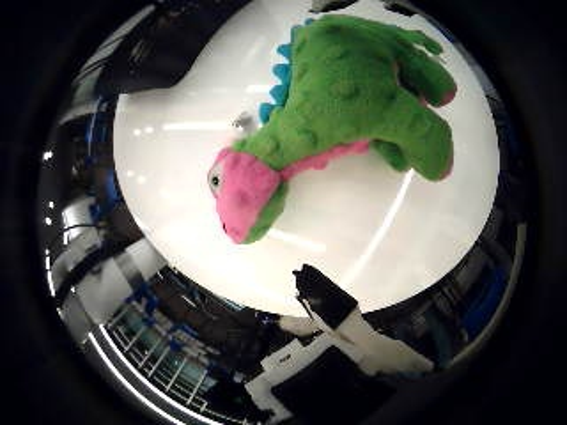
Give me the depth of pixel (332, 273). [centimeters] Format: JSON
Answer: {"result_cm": 14.6}
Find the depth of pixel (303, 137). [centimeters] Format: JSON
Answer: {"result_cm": 6.4}
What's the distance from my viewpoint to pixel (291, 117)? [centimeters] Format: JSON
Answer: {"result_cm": 6.2}
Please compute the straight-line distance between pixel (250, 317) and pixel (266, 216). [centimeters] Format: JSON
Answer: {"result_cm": 221.1}
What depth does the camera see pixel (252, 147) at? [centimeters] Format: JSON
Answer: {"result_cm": 7.6}
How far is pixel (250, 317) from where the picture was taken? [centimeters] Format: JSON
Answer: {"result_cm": 158.4}
